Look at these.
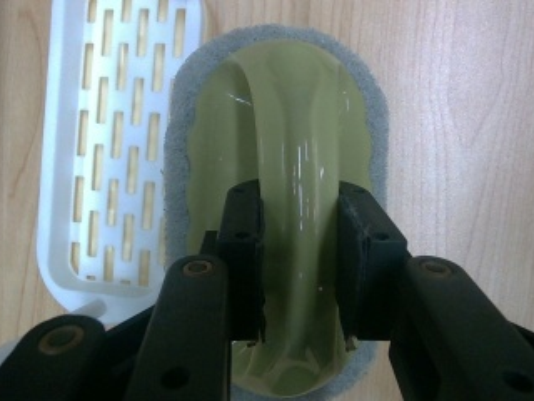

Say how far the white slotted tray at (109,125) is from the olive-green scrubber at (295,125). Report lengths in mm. 113 mm
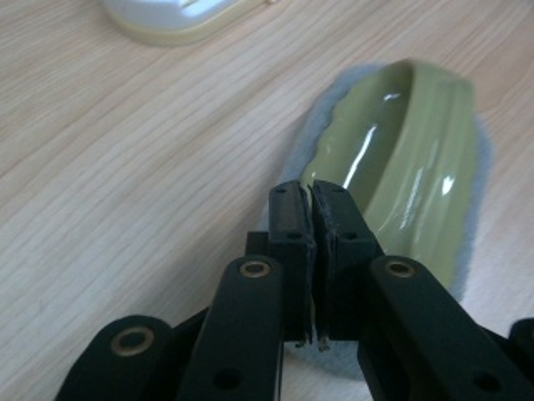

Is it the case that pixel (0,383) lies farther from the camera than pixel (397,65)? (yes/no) No
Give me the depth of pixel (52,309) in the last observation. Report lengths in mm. 135 mm
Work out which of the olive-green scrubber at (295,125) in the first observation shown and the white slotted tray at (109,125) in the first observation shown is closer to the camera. The olive-green scrubber
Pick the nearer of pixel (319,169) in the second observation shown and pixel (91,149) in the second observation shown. Pixel (319,169) in the second observation shown
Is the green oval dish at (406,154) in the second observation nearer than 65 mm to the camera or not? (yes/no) No
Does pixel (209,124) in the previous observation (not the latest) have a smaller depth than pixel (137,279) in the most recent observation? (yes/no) Yes
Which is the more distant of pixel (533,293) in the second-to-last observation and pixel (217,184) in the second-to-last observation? Pixel (533,293) in the second-to-last observation
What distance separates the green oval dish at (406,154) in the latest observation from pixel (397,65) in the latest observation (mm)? 44 mm
